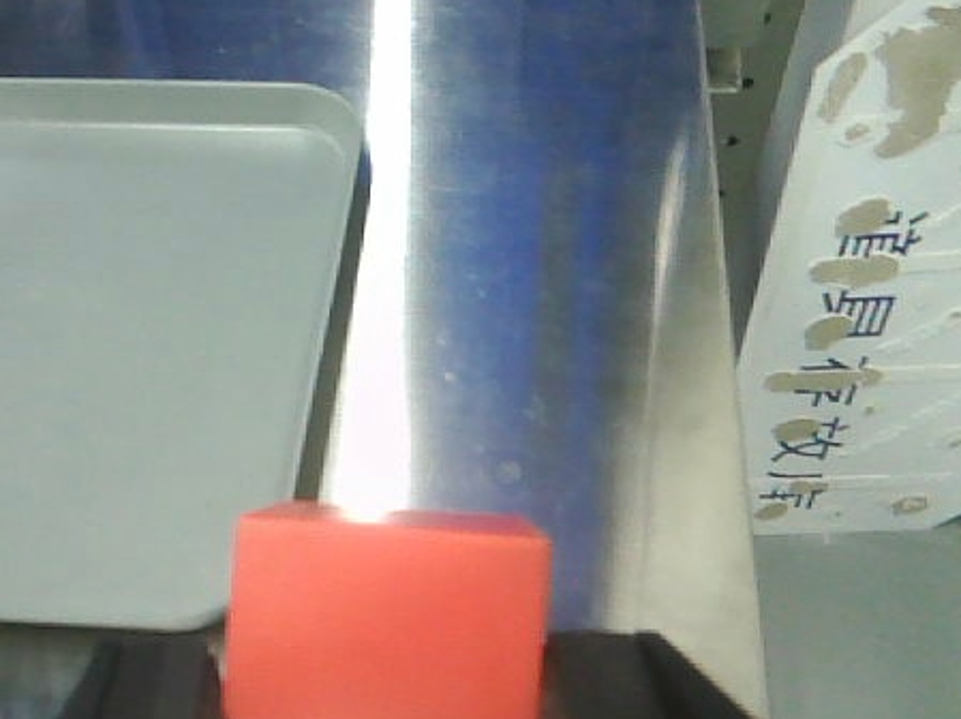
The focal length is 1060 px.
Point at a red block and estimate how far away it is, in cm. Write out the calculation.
Location: (384, 655)
Edges: (226, 670), (538, 690)
Apparent size = √((538 − 226)² + (690 − 670)²) = 313 px
True size ≈ 3.1 cm
Distance = focal length × true size ÷ apparent size = 1060 × 3.1 ÷ 313 = 10.5 cm
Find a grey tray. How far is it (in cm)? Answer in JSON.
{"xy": [7, 317], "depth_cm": 38.4}
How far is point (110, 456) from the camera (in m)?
0.344
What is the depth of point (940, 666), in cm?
105.4
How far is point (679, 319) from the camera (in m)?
0.369
